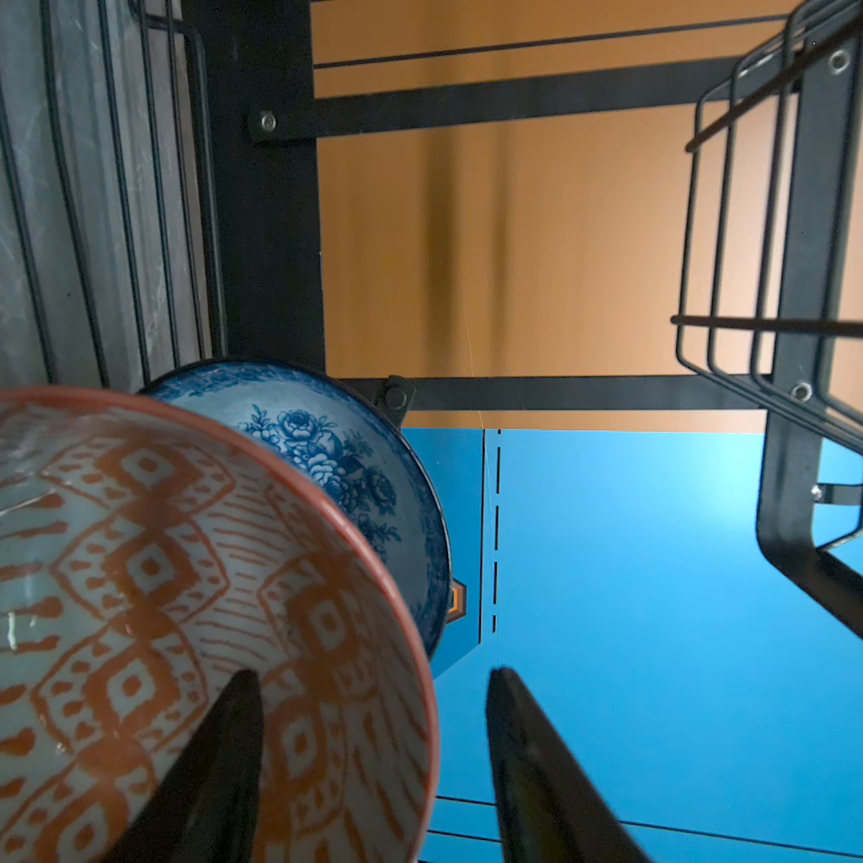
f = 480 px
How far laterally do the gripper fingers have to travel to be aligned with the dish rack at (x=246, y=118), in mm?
left by 52 millimetres

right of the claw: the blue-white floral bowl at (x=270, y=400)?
no

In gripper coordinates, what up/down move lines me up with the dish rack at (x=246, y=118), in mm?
up by 100 millimetres

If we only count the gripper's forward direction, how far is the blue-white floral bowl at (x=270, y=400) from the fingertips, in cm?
9.5 centimetres

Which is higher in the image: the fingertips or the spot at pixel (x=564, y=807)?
the fingertips

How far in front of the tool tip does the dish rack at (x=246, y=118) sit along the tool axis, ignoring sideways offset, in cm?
15.8 centimetres

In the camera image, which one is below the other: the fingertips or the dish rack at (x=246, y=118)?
the fingertips

